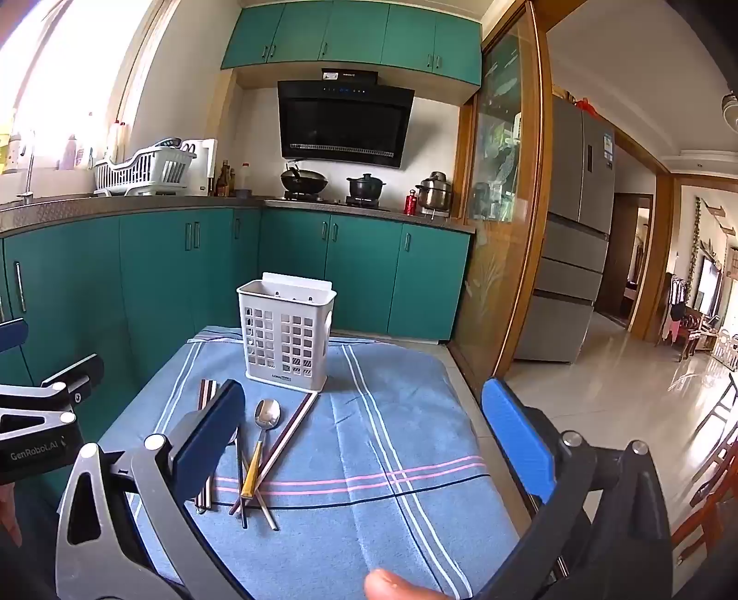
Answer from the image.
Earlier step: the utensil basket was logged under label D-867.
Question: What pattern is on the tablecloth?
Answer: It has thin white, pink and black stripes on blue.

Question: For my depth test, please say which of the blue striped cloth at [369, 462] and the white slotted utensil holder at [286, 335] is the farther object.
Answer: the white slotted utensil holder

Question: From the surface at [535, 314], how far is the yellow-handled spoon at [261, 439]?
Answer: 171.6 cm

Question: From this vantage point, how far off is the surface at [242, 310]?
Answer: 40.8 cm

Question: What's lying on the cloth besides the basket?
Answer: Chopsticks and a spoon

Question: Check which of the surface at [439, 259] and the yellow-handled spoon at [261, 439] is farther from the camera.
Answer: the surface at [439, 259]

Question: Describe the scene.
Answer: A gripper is facing a cloth-covered table in a kitchen with green cabinets. Some utensils and a white plastic basket are on the table. Behind it are a stove with pots, a range hood and a counter, with a large fridge and another room to the right.

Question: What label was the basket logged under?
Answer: D-867

